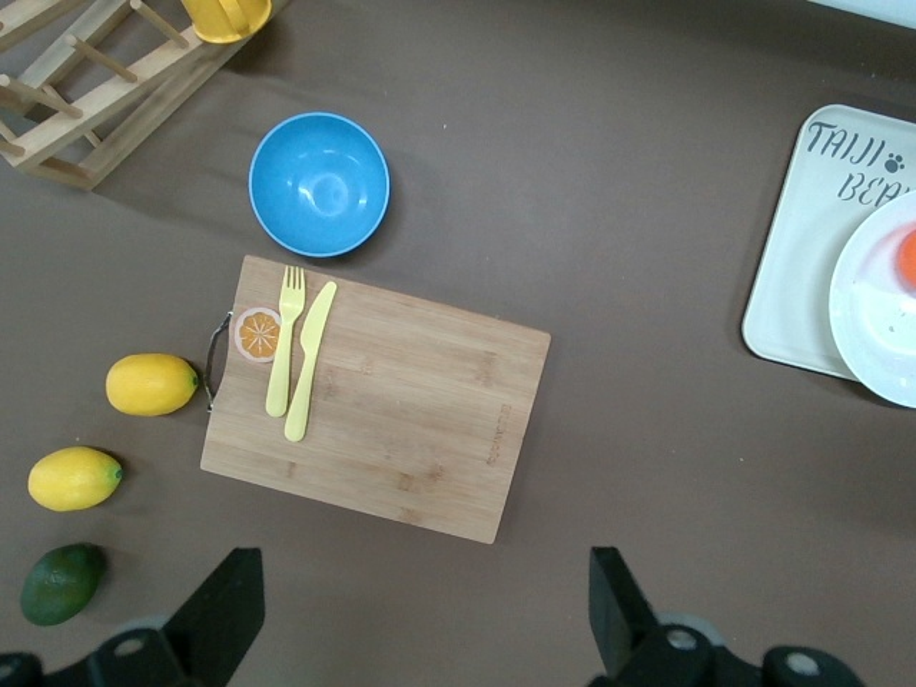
Input: Any idea how wide the orange near <259, 322> is (millimetres)?
Output: 46 mm.
Input: Estimate how far the white plate near <873, 307> lies from the orange near <259, 322> in the physical scene. [millimetres]
Output: 647 mm.
Input: What's the depth of the orange near <259, 322> in this frame (millimetres)?
Output: 578 mm.
